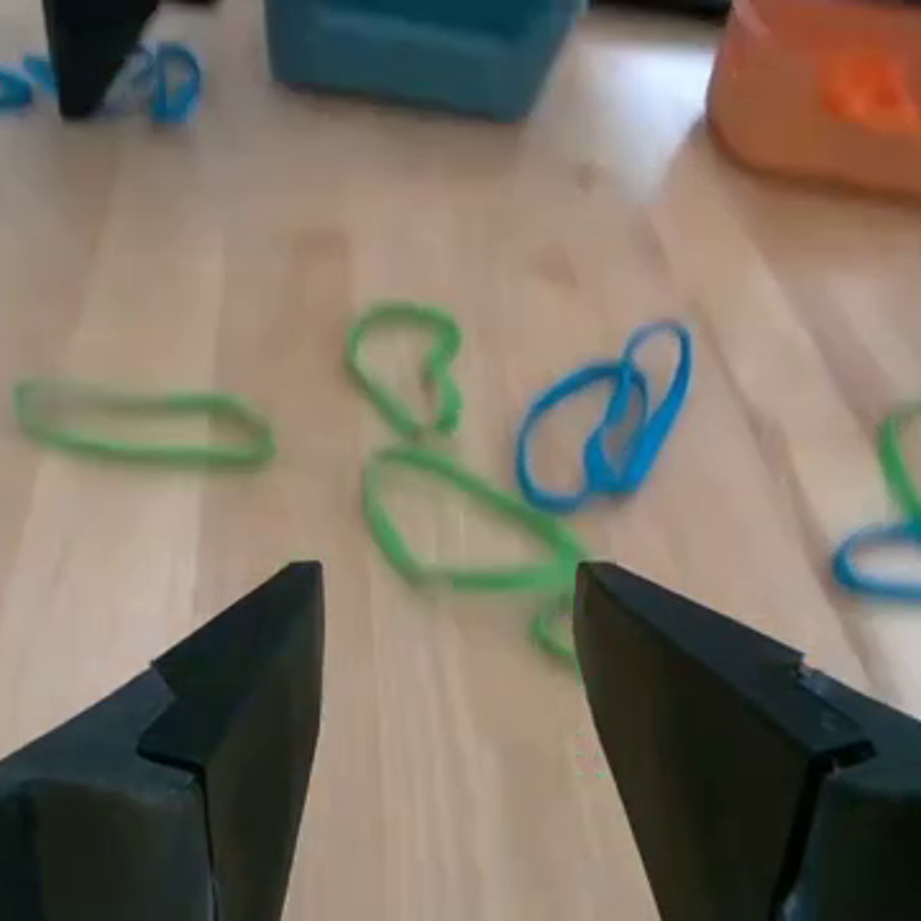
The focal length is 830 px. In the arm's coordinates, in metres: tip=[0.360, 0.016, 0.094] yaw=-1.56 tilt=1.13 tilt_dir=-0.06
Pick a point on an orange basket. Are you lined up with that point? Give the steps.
Orange basket: at (868, 98)
Spot straight below the gripper: (361, 871)
Gap right in the image ≈ 0.248 m
Gap up in the image ≈ 0.361 m
Image right, in the arm's axes = (cos(yaw), sin(yaw)) = (cos(-1.56), sin(-1.56)) = (0.011, -1.000)
Image up, in the arm's axes = (-sin(yaw), cos(yaw)) = (1.000, 0.011)
Move = gap right · image right + gap up · image up = 0.248 · (0.011, -1.000) + 0.361 · (1.000, 0.011) = (0.364, -0.244) m
Goal = tip + move = (0.360, 0.016) + (0.364, -0.244) = (0.724, -0.228) m
Length of the move = √(0.364² + (-0.244)²) = 0.438 m
Lined up (within 0.02 m)? 0.438 ≥ 0.02, so no
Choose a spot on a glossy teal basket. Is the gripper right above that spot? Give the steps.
Glossy teal basket: at (454, 55)
Spot straight below the gripper: (361, 871)
Gap right in the image ≈ 0.033 m
Gap up in the image ≈ 0.344 m
Image right, in the arm's axes = (cos(yaw), sin(yaw)) = (cos(-1.56), sin(-1.56)) = (0.011, -1.000)
Image up, in the arm's axes = (-sin(yaw), cos(yaw)) = (1.000, 0.011)
Move = gap right · image right + gap up · image up = 0.033 · (0.011, -1.000) + 0.344 · (1.000, 0.011) = (0.344, -0.029) m
Goal = tip + move = (0.360, 0.016) + (0.344, -0.029) = (0.704, -0.013) m
Length of the move = √(0.344² + (-0.029)²) = 0.345 m
Lined up (within 0.02 m)? 0.345 ≥ 0.02, so no
